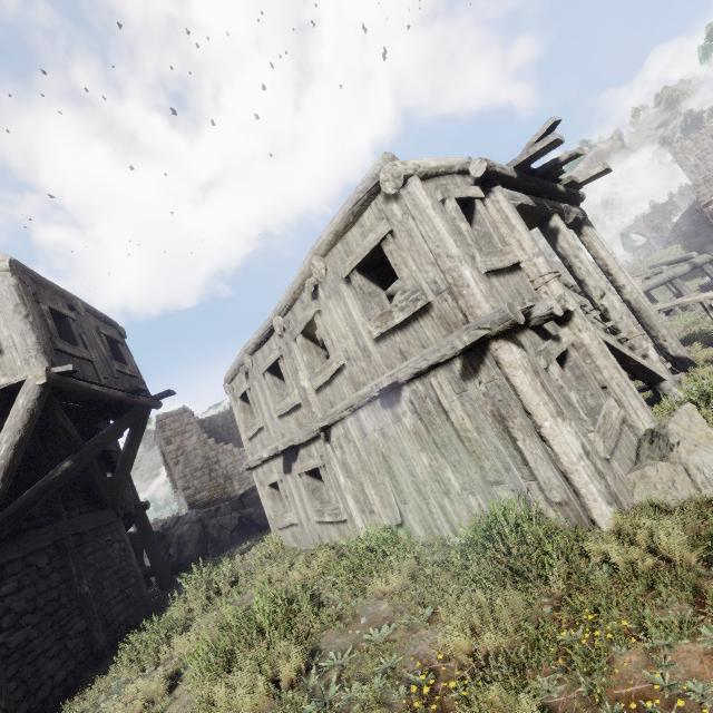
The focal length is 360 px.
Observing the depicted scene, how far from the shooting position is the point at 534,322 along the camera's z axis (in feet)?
16.4

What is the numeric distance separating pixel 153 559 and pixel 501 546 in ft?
43.6

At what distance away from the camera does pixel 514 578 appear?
376 centimetres

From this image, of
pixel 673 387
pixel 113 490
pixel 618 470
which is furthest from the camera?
pixel 113 490

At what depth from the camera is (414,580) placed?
471cm

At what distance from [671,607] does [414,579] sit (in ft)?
9.50

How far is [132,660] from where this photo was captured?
6.69 m

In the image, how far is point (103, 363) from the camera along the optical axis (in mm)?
9688

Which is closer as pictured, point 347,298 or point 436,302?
point 436,302

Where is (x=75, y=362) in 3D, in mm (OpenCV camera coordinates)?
(-6608, 144, 8375)

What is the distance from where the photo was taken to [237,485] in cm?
2247

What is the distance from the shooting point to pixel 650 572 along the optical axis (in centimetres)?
296

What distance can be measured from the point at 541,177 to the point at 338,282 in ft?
16.6

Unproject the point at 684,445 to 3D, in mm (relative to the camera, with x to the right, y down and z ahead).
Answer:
(3750, 1012, 4074)

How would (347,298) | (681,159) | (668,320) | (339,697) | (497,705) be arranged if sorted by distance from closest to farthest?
1. (497,705)
2. (339,697)
3. (347,298)
4. (668,320)
5. (681,159)

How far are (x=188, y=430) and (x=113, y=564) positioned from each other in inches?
519

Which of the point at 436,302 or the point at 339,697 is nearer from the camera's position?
the point at 339,697

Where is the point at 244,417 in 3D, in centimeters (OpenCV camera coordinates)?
(-344, 186, 1095)

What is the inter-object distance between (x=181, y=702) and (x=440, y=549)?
4.05m

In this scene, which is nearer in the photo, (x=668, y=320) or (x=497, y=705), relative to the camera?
(x=497, y=705)

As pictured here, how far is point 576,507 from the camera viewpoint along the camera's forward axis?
4176 millimetres

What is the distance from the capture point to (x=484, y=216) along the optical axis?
593 centimetres

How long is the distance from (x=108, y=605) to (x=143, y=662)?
3.58 metres
